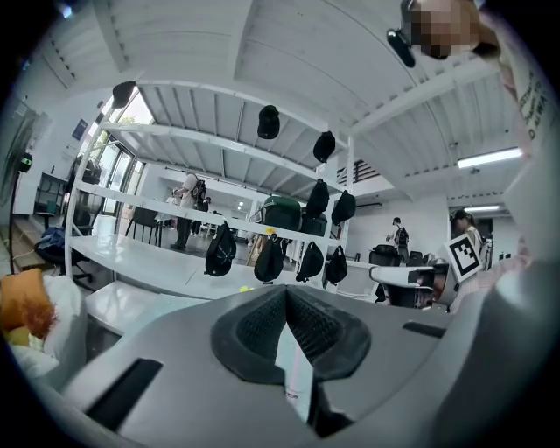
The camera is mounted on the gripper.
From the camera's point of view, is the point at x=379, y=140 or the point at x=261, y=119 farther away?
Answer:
point at x=379, y=140
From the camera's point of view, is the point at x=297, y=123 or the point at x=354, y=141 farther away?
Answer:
point at x=354, y=141
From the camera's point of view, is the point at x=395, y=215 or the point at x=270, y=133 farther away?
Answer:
point at x=395, y=215
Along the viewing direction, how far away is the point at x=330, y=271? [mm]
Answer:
879
